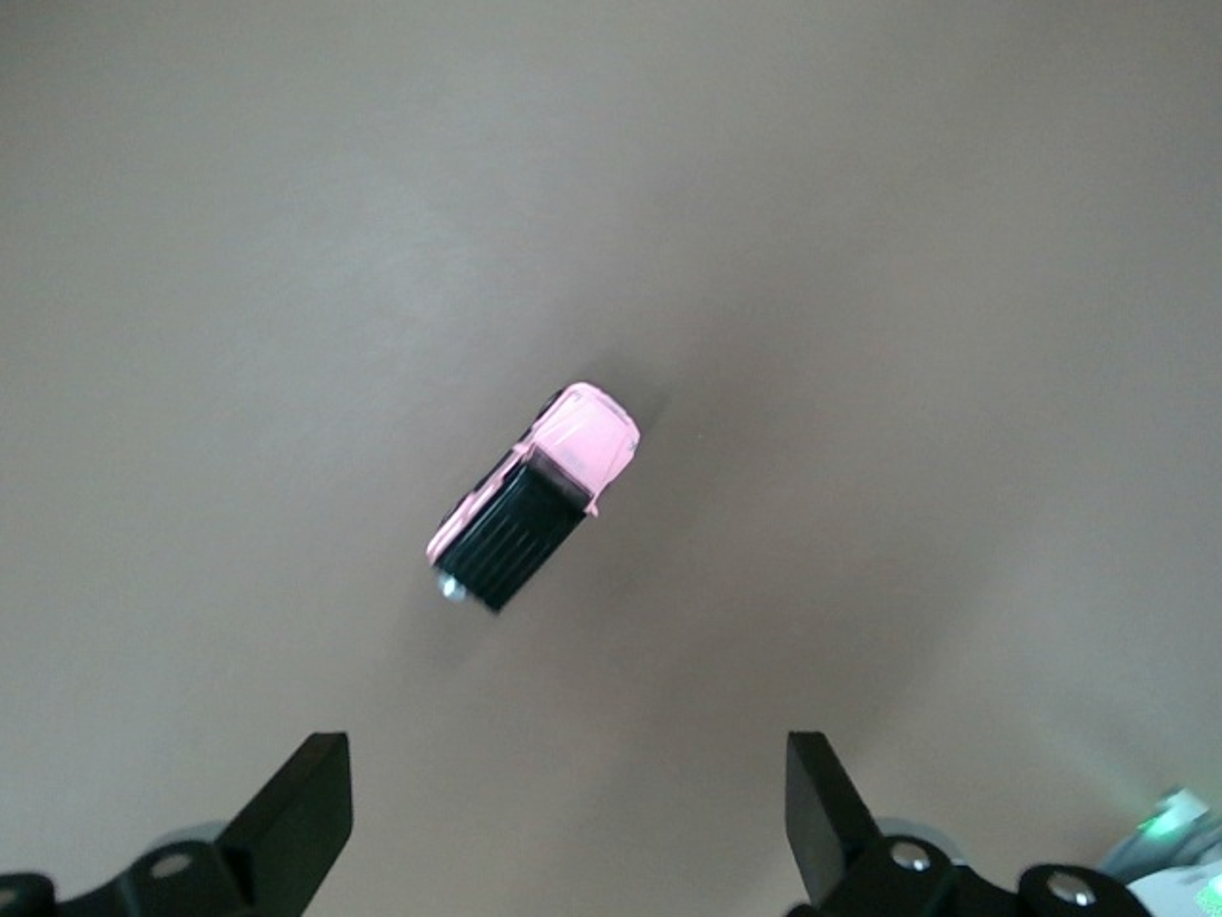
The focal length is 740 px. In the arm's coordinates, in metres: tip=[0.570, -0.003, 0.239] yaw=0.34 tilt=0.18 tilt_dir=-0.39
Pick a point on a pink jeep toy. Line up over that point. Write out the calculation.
Pink jeep toy: at (545, 493)
Where the gripper would land: (539, 505)
Error right in the image ≈ 0.003 m
Error up in the image ≈ 0.005 m
Image right, in the arm's axes = (cos(yaw), sin(yaw)) = (cos(0.34), sin(0.34)) = (0.943, 0.333)
Image up, in the arm's axes = (-sin(yaw), cos(yaw)) = (-0.333, 0.943)
Move = error right × image right + error up × image up = 0.003 × (0.943, 0.333) + 0.005 × (-0.333, 0.943) = (0.001, 0.006) m
Goal = tip + move = (0.570, -0.003) + (0.001, 0.006) = (0.571, 0.003) m
Length of the move = √(0.001² + 0.006²) = 0.006 m
Lined up already (within 0.02 m)? 0.006 < 0.02, so yes
